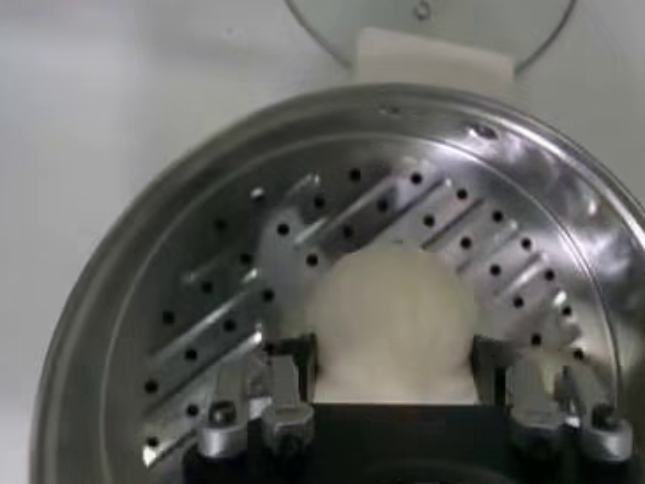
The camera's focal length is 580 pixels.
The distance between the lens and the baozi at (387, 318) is 23 centimeters.
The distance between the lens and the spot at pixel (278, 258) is 32 centimeters.
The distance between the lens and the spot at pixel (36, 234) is 45 centimeters.
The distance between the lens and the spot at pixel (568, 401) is 17 centimeters.
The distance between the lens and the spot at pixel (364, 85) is 25 centimeters.
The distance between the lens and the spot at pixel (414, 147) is 32 centimeters.
